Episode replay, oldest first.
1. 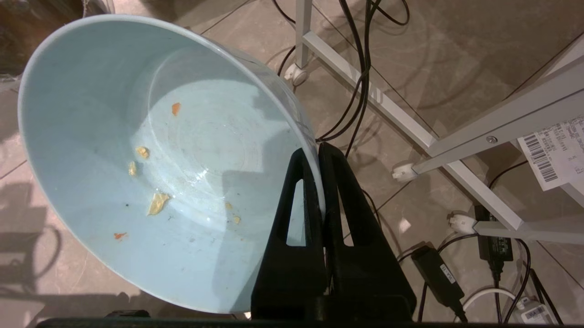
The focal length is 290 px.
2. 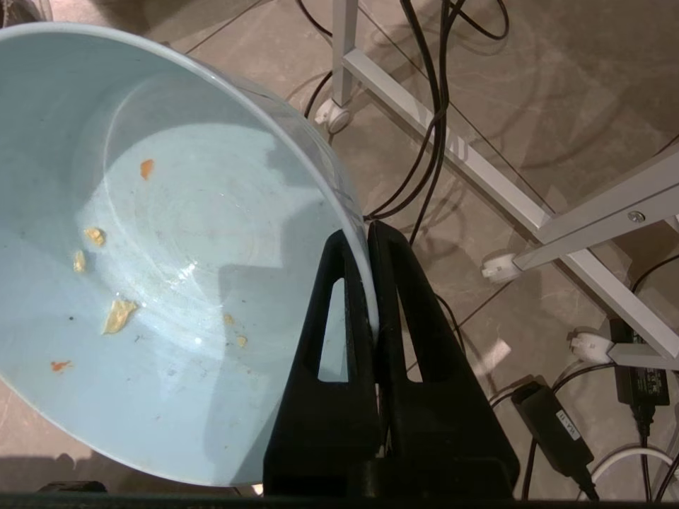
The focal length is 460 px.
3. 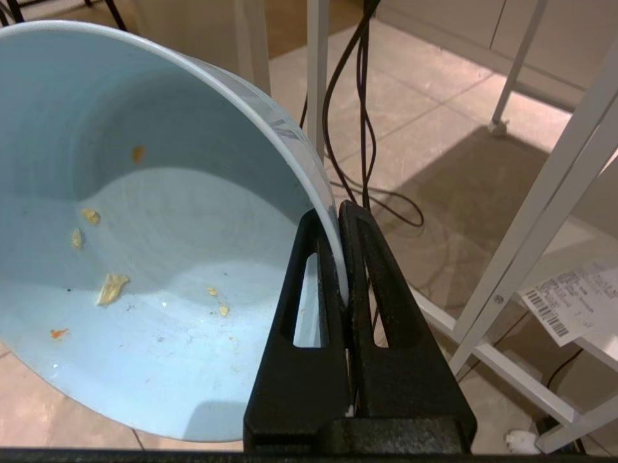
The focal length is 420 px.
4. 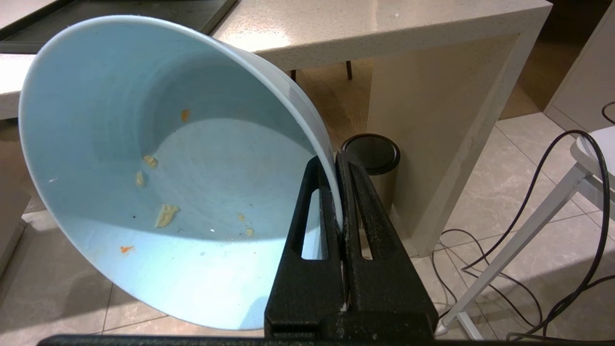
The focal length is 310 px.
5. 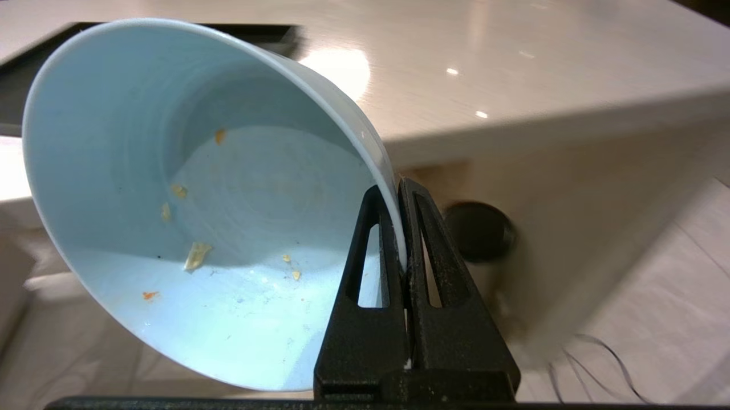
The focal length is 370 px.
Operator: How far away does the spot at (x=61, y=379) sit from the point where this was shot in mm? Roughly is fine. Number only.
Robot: 1039
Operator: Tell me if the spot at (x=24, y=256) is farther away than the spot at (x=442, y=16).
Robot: yes
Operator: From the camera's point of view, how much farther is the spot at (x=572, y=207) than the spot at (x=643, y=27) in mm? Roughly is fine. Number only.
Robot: 250
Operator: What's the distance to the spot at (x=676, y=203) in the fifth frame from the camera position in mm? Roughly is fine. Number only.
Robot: 498
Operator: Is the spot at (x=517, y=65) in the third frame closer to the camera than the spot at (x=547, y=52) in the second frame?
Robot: no
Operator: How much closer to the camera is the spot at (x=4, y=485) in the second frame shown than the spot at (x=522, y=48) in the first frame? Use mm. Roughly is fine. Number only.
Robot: 103
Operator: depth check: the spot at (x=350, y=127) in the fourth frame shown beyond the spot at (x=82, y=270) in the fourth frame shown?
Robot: yes
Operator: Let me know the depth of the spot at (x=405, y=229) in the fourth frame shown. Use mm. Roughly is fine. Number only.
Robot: 1162
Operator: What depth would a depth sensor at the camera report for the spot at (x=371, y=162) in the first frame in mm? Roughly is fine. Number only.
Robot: 661
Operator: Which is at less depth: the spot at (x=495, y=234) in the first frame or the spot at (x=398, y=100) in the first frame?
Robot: spot at (x=495, y=234) in the first frame
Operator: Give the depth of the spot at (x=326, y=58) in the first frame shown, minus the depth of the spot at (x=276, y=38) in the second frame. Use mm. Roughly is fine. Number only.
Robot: -172
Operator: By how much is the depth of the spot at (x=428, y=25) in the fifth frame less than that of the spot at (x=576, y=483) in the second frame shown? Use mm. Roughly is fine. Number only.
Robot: 131
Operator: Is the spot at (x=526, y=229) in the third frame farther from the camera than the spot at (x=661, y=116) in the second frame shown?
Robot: no
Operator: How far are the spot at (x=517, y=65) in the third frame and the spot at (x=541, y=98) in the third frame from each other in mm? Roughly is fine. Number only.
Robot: 301
